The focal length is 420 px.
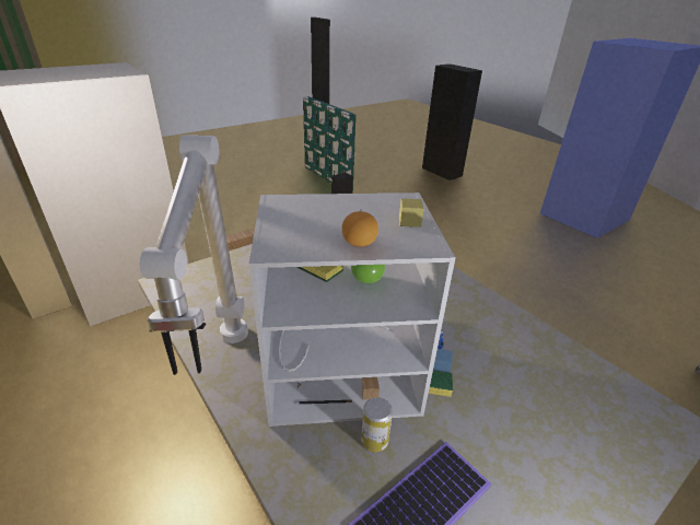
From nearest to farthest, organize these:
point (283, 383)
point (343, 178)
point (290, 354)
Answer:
point (290, 354) → point (283, 383) → point (343, 178)

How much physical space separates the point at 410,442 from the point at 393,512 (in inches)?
7.14

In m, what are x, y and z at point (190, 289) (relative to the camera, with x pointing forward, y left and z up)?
(1.497, 0.561, -0.094)

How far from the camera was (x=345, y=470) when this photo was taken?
961 mm

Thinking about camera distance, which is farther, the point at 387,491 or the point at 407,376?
the point at 407,376

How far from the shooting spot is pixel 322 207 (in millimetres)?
984

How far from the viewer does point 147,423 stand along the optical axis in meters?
1.768

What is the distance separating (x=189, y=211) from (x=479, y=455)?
2.825 ft

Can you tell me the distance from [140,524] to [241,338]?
30.81 inches

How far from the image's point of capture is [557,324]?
2370 mm

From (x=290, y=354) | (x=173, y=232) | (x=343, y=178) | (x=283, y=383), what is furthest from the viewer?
(x=343, y=178)

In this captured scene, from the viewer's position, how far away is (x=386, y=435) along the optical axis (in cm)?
97.6

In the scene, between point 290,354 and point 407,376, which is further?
point 407,376

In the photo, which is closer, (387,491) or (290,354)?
(387,491)

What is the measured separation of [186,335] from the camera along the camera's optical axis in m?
1.306

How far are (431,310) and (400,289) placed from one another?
9.5 cm

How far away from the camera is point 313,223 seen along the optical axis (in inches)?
36.11

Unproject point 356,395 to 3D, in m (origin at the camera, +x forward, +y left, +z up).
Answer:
(1.125, -0.016, -0.352)

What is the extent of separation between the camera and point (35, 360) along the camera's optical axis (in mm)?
2035

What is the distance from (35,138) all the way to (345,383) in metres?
1.619

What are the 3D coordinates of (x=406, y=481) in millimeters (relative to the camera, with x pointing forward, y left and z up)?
(927, -123, -479)

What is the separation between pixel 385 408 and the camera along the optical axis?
3.146 ft

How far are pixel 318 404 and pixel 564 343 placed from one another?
79.3cm
